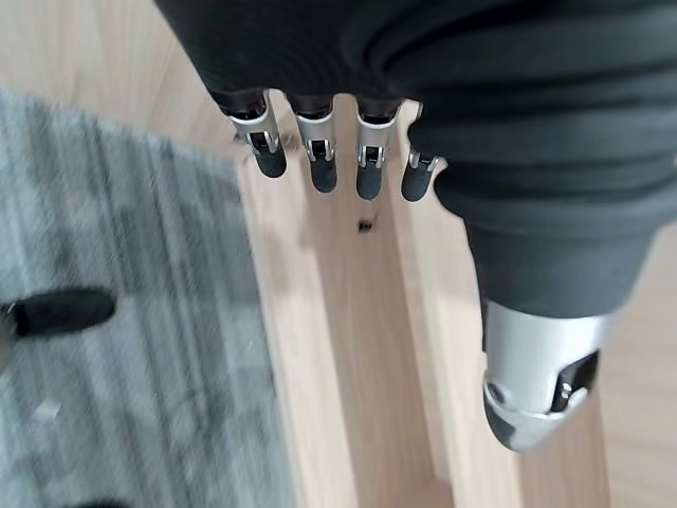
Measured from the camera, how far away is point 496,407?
0.07 metres

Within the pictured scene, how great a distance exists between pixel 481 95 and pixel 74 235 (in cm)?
63.2

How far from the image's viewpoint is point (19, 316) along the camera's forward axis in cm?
45.5

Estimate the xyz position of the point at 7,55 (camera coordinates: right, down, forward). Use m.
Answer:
(-0.374, -0.240, 0.359)

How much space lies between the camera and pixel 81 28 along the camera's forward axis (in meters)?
0.32

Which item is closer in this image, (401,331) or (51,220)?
(51,220)

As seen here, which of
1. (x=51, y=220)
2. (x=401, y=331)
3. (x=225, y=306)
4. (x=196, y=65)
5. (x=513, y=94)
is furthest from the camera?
(x=401, y=331)

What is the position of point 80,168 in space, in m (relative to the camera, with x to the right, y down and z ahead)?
(-0.408, -0.160, 0.514)

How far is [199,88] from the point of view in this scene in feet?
1.32

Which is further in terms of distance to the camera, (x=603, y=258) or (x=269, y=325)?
(x=269, y=325)

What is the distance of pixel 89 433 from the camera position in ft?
1.65

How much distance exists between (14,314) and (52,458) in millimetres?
215

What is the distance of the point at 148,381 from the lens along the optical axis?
0.55m

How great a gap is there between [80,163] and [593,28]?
662 millimetres

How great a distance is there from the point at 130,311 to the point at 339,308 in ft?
1.20

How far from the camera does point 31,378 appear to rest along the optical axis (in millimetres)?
469

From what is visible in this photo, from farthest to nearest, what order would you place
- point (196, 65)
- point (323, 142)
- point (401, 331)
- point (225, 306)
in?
point (401, 331)
point (225, 306)
point (323, 142)
point (196, 65)

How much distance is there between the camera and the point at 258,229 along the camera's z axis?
0.62m

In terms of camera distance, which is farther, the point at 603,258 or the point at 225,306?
the point at 225,306

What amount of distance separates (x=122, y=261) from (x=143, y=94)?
0.26 m

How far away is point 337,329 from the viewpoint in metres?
0.69

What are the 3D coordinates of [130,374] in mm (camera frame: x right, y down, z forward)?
(-348, 165, 540)

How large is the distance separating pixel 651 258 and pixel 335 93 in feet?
1.79
